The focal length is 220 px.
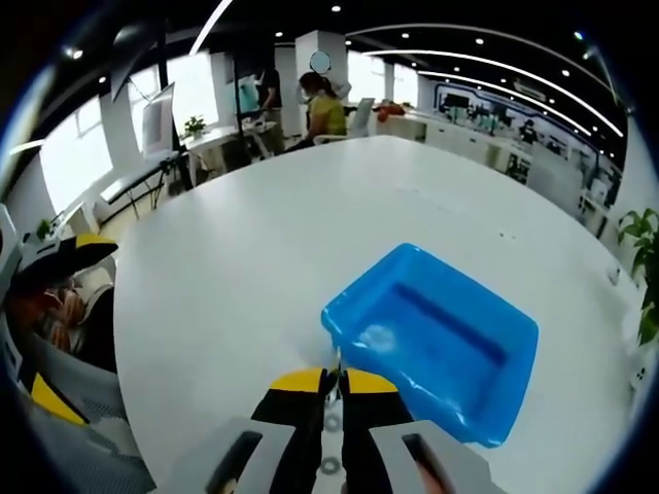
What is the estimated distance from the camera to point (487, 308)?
0.16m

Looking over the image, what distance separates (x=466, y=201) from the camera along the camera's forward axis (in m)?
0.41

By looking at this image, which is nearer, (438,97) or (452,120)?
(452,120)

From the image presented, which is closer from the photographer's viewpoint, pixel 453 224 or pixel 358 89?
pixel 453 224

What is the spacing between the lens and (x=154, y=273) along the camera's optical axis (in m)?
0.26

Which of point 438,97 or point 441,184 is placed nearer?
point 441,184

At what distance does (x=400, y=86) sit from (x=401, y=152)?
611.5 centimetres

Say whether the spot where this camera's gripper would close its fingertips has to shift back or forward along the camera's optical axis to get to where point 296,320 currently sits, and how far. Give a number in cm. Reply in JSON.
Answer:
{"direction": "forward", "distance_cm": 8.5}

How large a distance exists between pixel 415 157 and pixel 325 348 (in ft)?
2.24

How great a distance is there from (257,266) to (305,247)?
0.07 m

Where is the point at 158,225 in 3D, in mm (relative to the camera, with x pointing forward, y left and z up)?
(373, 395, 85)

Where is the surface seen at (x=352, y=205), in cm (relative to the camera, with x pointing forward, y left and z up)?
(37.8, -3.6, 10.3)

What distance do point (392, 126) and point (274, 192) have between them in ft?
9.56

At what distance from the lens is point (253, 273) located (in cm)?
25.9

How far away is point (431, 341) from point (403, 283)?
69mm

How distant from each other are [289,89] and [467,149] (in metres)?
3.56

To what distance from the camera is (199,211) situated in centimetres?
39.7

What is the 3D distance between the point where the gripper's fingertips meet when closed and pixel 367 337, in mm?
70

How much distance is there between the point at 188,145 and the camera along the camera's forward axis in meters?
1.56

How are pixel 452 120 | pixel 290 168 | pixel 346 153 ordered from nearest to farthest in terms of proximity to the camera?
pixel 290 168, pixel 346 153, pixel 452 120

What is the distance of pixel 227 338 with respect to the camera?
193 millimetres

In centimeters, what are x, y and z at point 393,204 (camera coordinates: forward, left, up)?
(37.9, -11.3, 10.8)

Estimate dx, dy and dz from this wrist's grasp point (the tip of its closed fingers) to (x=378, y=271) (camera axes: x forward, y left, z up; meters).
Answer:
(0.066, -0.037, 0.055)

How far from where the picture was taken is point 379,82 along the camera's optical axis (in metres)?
4.13

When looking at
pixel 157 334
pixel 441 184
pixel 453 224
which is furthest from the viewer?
pixel 441 184

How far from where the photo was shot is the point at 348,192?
415 millimetres

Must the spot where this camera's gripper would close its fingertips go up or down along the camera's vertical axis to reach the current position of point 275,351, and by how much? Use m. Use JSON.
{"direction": "down", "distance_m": 0.020}
